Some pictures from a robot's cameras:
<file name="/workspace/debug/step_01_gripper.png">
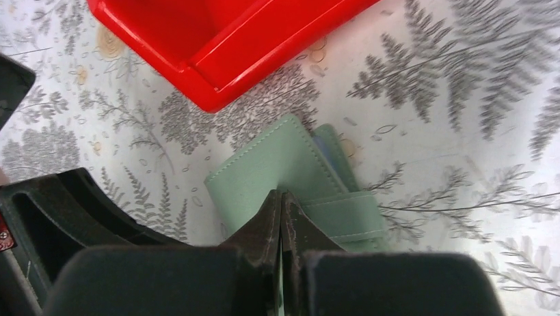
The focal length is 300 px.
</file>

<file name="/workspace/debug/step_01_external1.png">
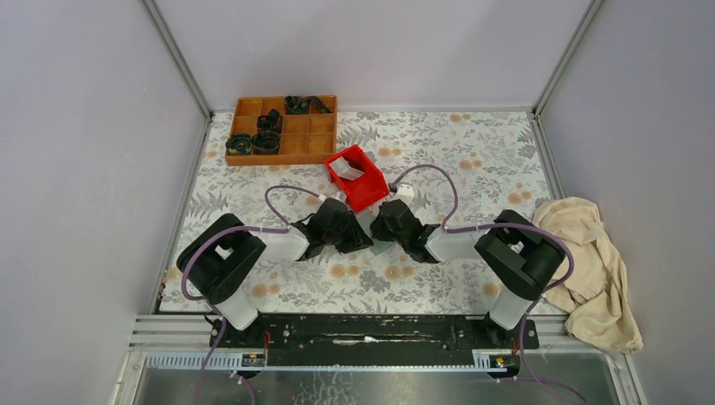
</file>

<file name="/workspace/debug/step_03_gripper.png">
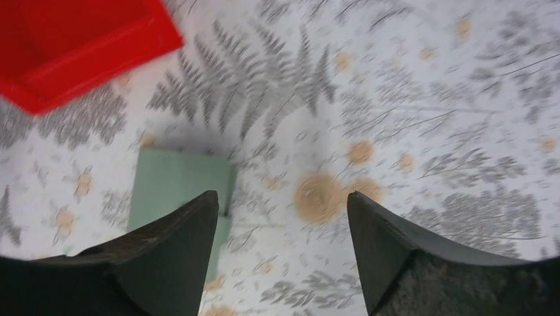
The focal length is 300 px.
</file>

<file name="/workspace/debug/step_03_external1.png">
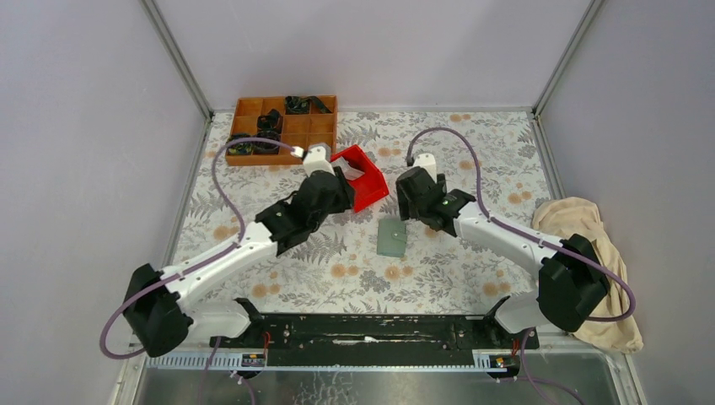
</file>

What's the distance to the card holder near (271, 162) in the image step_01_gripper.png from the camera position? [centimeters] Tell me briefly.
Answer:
14.9 centimeters, roughly.
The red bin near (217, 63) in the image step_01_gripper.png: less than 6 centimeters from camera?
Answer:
no
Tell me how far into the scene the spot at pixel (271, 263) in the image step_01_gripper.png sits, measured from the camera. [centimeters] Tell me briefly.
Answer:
I'd say 6.5 centimeters.
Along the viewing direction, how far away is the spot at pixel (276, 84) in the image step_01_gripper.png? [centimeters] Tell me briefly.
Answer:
Depth: 16.1 centimeters.
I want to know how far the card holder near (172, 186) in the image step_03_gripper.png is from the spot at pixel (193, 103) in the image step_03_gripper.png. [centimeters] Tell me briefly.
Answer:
Roughly 7.1 centimeters.
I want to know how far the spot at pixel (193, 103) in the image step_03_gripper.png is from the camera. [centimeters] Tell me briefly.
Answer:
Its depth is about 24.8 centimeters.
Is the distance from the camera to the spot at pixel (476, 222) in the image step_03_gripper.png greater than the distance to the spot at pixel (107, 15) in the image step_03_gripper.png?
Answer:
yes
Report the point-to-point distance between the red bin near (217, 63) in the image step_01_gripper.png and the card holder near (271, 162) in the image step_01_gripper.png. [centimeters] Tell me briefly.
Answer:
About 5.3 centimeters.
